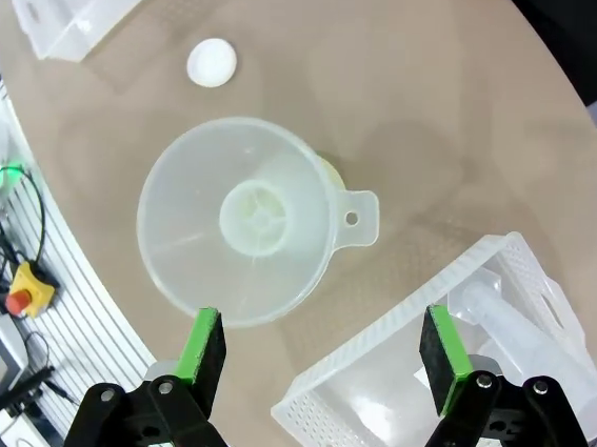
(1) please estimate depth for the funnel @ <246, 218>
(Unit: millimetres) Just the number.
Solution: 230
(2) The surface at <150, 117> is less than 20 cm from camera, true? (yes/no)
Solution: No
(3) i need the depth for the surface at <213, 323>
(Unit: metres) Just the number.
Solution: 0.129
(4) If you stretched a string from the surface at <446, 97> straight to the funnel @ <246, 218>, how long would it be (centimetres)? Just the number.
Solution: 25.7
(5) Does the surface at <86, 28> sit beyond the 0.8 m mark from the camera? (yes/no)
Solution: No
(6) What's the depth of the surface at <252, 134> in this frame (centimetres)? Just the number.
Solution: 18.2
